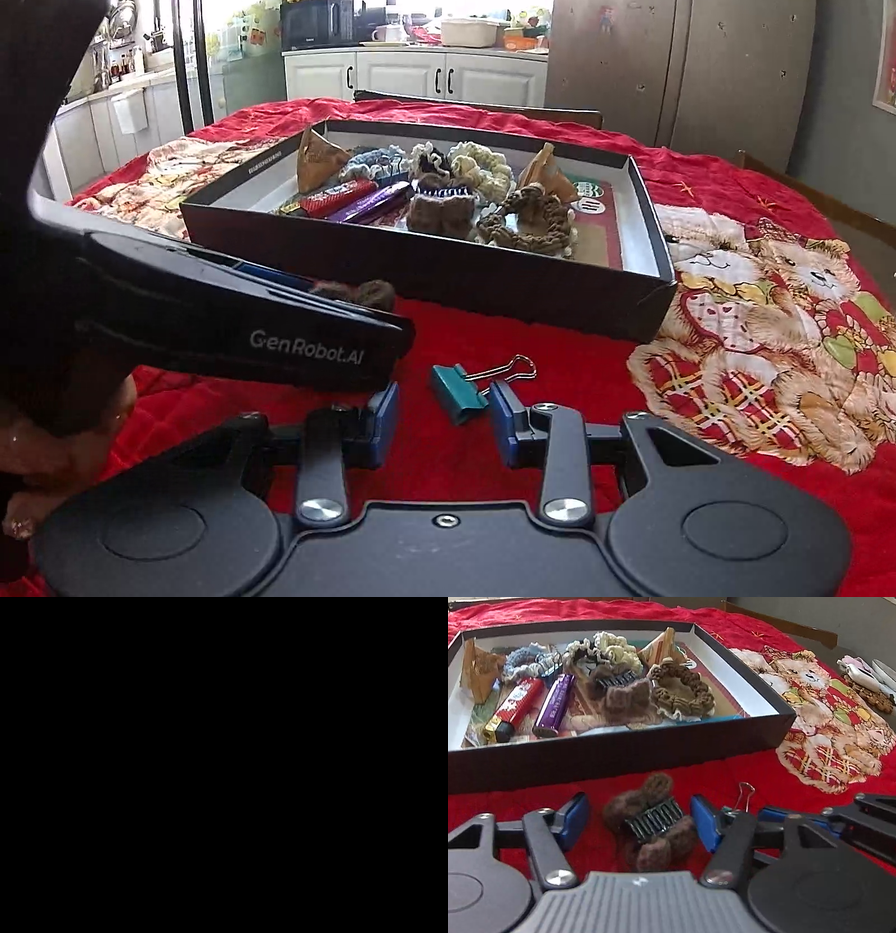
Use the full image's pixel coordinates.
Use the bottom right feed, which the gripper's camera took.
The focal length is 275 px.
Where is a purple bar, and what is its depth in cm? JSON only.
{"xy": [556, 705], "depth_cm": 21.7}
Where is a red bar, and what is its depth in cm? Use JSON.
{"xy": [515, 705], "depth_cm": 21.0}
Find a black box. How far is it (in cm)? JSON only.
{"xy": [589, 764], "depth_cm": 17.6}
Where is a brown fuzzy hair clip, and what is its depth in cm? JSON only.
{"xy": [651, 823], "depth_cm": 13.9}
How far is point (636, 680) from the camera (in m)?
0.228
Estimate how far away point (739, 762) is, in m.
0.221
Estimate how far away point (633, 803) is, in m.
0.145
